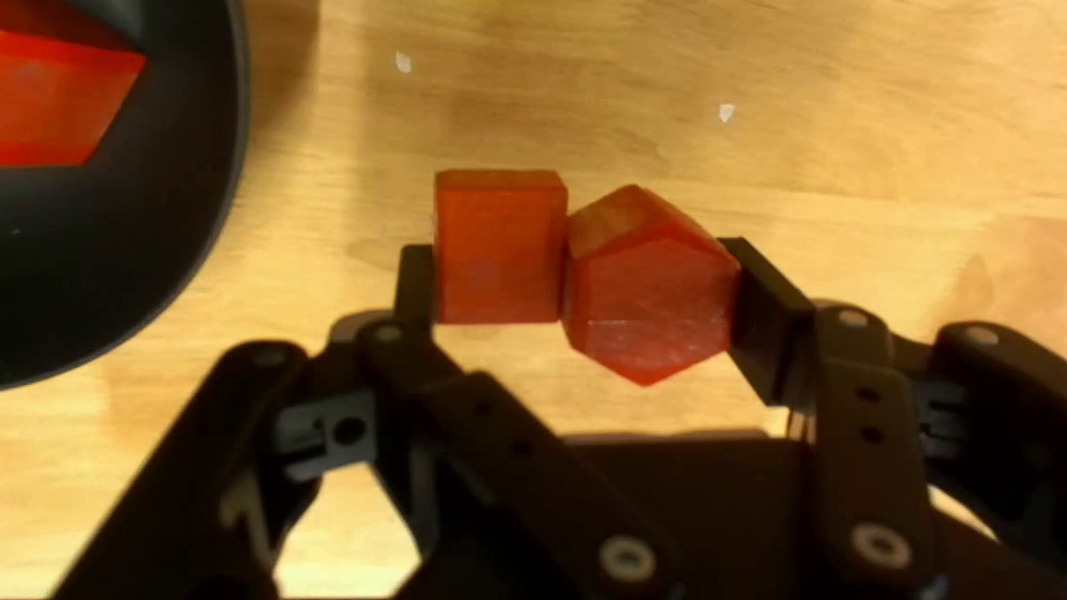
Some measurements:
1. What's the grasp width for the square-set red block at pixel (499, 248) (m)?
0.028 meters
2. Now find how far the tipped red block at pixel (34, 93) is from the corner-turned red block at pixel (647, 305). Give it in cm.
15.9 centimeters
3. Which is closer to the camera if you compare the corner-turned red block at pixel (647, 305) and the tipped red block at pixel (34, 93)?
The corner-turned red block
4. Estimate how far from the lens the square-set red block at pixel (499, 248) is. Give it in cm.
14.7 centimeters
